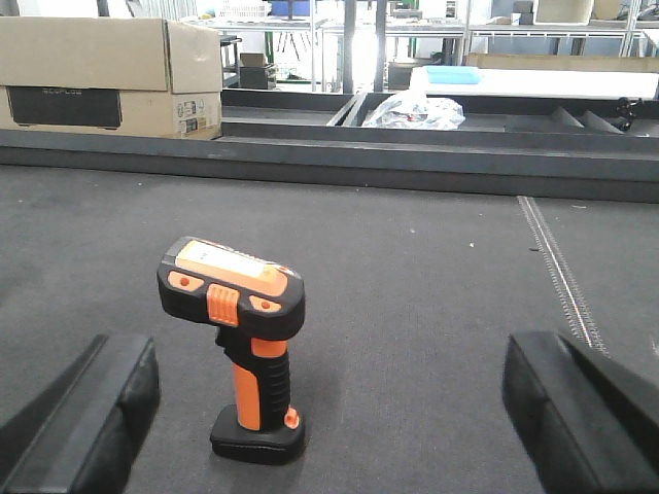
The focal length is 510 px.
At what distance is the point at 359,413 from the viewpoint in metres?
0.470

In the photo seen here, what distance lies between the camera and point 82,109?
101.7 cm

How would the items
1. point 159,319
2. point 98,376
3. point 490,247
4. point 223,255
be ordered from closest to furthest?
point 98,376
point 223,255
point 159,319
point 490,247

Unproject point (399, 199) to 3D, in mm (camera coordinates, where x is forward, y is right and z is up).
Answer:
(907, 128, 55)

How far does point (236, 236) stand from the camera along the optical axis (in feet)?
2.578

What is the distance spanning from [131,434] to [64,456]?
0.060 ft

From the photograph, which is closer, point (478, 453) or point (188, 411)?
point (478, 453)

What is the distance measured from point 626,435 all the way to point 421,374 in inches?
17.75

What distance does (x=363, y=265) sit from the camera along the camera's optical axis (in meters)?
0.707

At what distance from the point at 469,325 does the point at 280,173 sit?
1.693 feet

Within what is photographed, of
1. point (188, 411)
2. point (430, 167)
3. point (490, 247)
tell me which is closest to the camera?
point (188, 411)

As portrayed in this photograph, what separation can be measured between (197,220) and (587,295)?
1.895 ft

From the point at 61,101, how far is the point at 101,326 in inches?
24.40

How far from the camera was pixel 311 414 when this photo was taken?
469 millimetres

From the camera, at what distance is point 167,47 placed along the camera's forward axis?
0.952 meters

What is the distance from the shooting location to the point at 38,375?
52.1 centimetres

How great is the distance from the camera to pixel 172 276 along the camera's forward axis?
354 mm

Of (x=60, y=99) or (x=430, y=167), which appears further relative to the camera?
(x=60, y=99)

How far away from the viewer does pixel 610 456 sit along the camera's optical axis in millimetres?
77

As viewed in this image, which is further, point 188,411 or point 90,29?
point 90,29

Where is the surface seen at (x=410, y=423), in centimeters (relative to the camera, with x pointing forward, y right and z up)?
(45.9, 7.4, -17.2)

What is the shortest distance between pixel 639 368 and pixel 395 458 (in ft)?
0.903

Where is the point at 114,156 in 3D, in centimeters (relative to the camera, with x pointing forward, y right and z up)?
(102.7, -42.0, 14.6)
